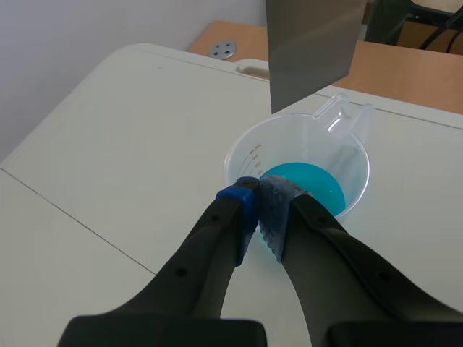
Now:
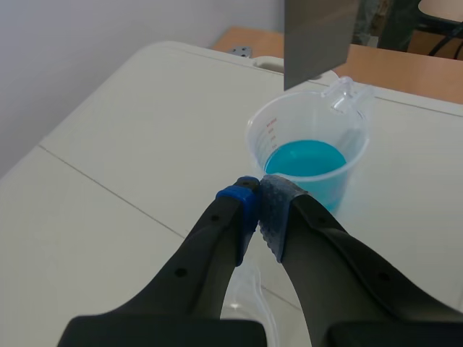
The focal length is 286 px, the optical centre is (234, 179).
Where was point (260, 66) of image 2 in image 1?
[244, 71]
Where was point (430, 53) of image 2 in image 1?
[421, 46]
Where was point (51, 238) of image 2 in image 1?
[13, 279]
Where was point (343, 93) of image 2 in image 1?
[338, 114]
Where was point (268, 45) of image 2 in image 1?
[253, 40]
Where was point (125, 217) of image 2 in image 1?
[96, 254]
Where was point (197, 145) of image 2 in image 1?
[175, 166]
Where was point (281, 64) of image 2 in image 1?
[265, 68]
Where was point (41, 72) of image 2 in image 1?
[3, 81]
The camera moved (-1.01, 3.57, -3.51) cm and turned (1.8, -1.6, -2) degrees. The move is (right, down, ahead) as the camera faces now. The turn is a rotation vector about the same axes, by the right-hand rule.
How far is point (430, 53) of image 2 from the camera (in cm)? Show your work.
Same point in image 1: (421, 46)
Lens distortion: small
Without the rotation = (421, 46) rotated by (-1.8, 1.6, 2) degrees = (434, 61)
Parallax in y = 61 - 53 = 8 px, too small to triangulate
Depth by eye ≈ 79.6 cm
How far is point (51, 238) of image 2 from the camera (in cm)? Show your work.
Same point in image 1: (13, 279)
Lens distortion: small
Without the rotation = (13, 279) rotated by (-1.8, 1.6, 2) degrees = (20, 279)
Parallax in y = 279 - 238 = 41 px
Pixels from centre = 279 - 179 = 100 px
Depth = (focal length * move down - pixels from centre * move ahead) / parallax = (286 * 3.57 - 100 * (-3.51)) / 41 = (1021.02 - (-351)) / 41 = 1372.02 / 41 = 33.5 cm
